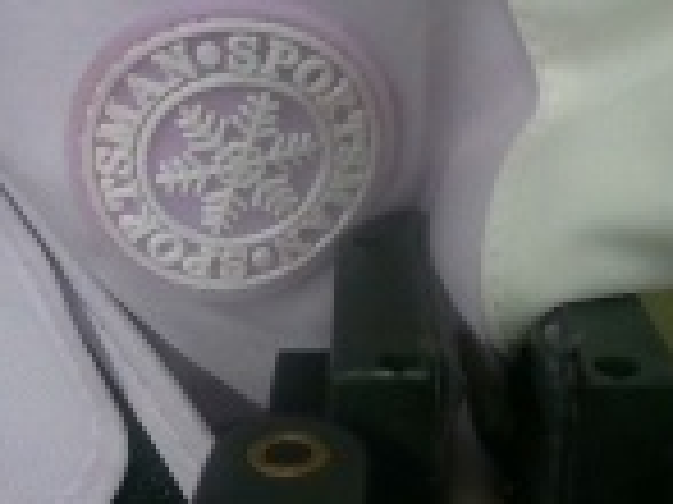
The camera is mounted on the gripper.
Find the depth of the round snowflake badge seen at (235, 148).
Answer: approximately 8.9 cm
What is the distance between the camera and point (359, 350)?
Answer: approximately 7.8 cm
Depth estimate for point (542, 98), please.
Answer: approximately 8.7 cm
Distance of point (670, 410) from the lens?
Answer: approximately 7.6 cm
